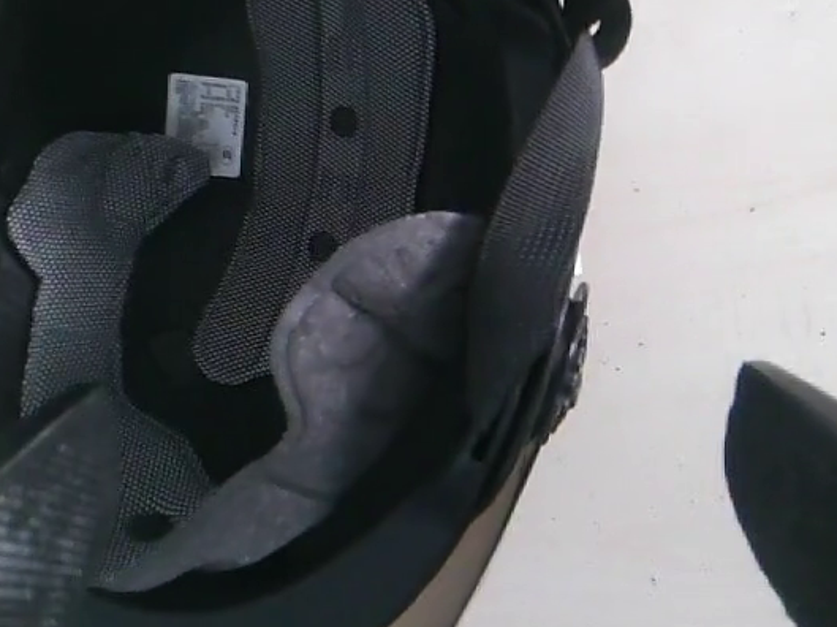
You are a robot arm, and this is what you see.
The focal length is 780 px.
Please tell me the depth of the black helmet at (372,315) as seen from the camera. A rough figure will do. Don't use digits. Answer: one hundred seventy-three millimetres
Within 30 millimetres, is the end effector aimed at the black helmet at (372,315)? Answer: yes
